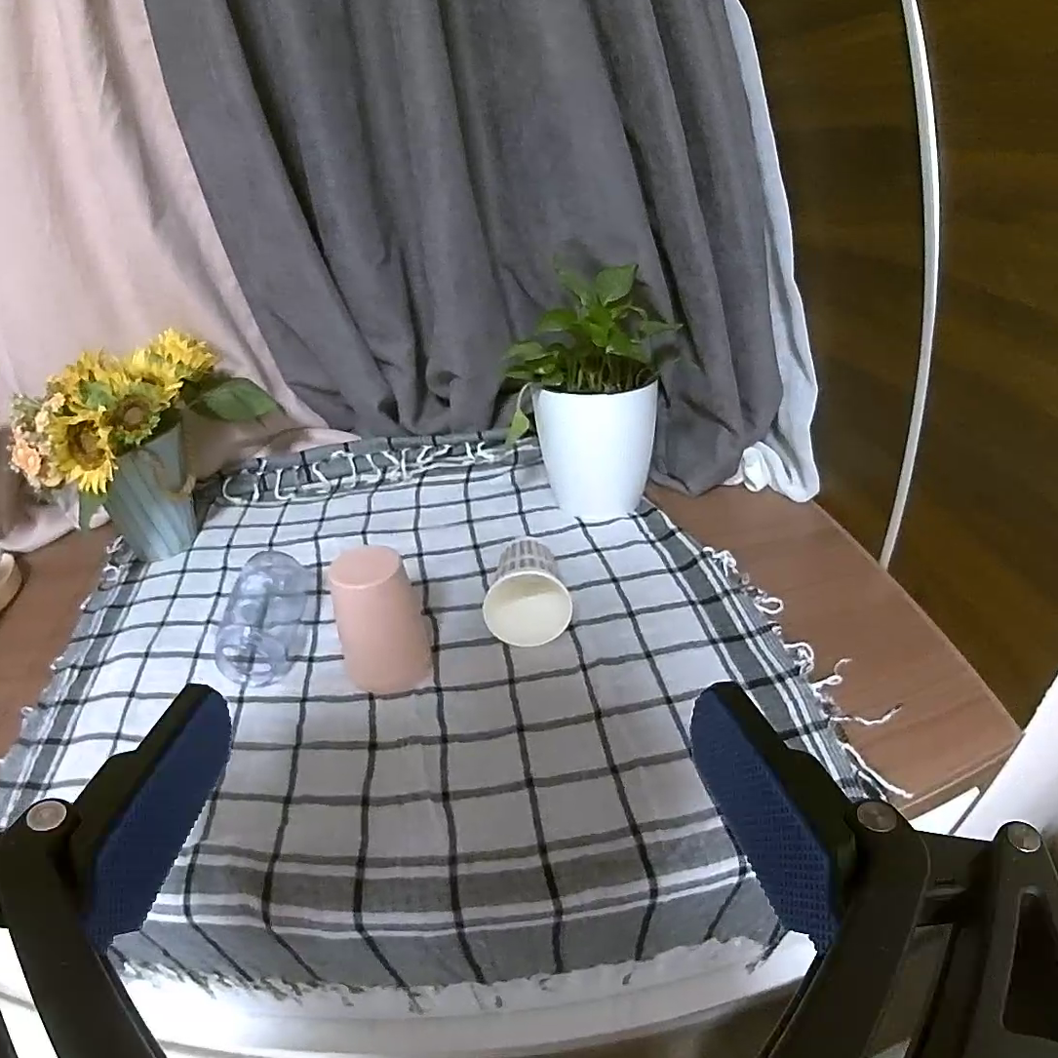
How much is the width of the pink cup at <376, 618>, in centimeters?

Best guess: 6.9cm.

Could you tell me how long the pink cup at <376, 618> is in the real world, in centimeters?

Roughly 12.4cm at its longest.

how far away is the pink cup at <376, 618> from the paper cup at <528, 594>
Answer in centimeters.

Looks like 12.8cm.

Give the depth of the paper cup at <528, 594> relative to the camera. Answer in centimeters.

The depth is 49.4cm.

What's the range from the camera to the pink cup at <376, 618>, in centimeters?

Approximately 45.0cm.

